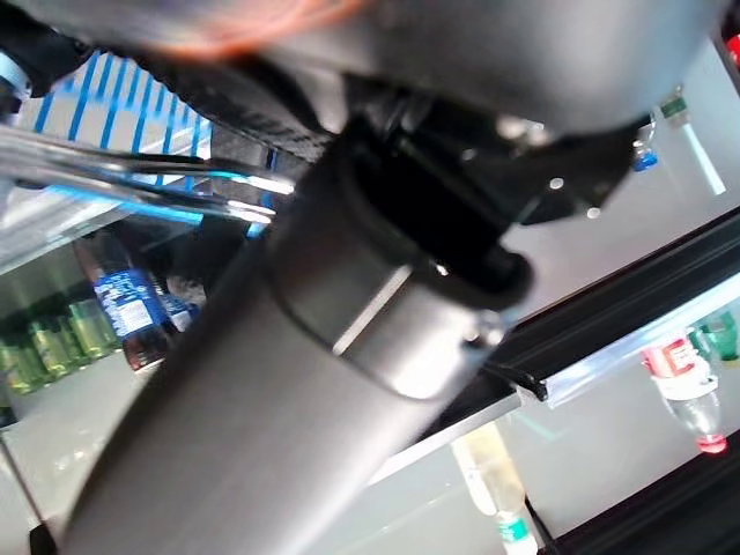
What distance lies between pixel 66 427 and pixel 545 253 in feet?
3.167

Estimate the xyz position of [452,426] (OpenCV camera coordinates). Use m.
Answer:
(0.094, 0.153, 0.408)

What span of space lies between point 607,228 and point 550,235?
115 millimetres

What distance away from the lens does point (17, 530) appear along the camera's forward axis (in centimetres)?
63.1

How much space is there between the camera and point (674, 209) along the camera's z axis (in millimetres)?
693

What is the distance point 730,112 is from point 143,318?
3.758 feet

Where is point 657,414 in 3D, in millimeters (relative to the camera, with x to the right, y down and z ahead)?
(568, 238, 690)

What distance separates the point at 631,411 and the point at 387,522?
528 mm

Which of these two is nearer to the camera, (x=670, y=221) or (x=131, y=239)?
(x=131, y=239)

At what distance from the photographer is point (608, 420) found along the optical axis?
683 mm

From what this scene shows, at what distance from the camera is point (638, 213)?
2.264 feet

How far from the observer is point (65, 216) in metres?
0.380

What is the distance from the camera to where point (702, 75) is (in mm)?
711

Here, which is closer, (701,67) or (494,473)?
(494,473)

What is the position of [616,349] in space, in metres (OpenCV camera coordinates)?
(0.271, 0.061, 0.385)

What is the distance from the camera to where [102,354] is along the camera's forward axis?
603mm

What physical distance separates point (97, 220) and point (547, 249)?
28.20 inches

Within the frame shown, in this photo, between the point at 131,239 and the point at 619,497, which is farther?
the point at 619,497

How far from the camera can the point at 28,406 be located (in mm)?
639

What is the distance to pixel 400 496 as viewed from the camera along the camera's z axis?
2.248 feet

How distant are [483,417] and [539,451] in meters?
0.375
